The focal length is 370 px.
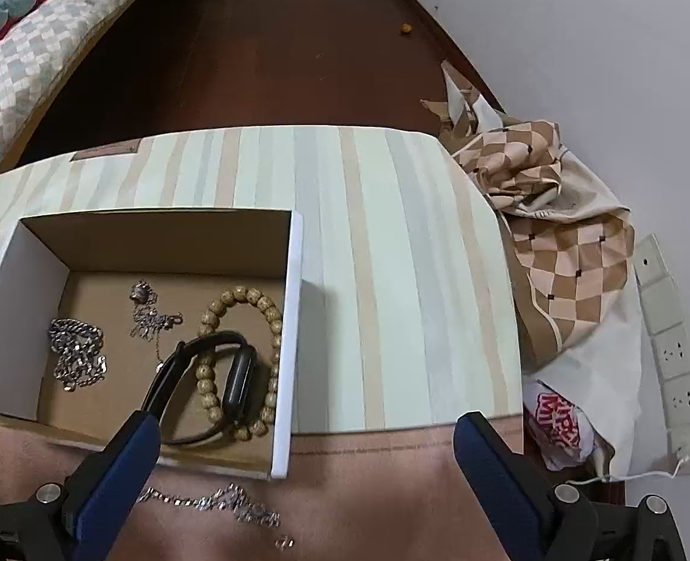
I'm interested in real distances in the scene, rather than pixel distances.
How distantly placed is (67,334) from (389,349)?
0.692 ft

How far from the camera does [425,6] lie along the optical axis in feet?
4.27

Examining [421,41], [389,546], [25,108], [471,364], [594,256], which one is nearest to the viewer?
[389,546]

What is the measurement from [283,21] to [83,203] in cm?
144.2

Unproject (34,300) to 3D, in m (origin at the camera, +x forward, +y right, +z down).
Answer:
(0.171, -0.195, 0.008)

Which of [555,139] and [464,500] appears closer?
[464,500]

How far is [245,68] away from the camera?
1.05 m

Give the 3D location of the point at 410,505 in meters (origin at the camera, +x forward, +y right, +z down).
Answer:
(0.177, 0.040, 0.125)

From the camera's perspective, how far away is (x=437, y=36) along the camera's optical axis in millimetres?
1253

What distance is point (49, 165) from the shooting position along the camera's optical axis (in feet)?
0.84

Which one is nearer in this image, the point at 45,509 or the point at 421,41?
the point at 45,509

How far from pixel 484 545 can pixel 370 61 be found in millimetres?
1346

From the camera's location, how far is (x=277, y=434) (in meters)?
0.12

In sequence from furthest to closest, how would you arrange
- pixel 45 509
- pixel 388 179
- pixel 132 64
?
pixel 132 64 → pixel 388 179 → pixel 45 509

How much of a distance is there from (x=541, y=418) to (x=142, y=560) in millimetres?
574

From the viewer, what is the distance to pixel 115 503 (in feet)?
0.20

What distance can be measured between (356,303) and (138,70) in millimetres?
1361

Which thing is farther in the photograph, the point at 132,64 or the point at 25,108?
the point at 132,64

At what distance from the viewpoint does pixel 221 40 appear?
1.14m

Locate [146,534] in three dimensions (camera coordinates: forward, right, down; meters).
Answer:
(0.149, -0.110, 0.143)

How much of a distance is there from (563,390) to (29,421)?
26.20 inches

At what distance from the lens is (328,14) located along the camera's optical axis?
1.32 metres

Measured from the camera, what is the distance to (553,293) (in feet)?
1.78
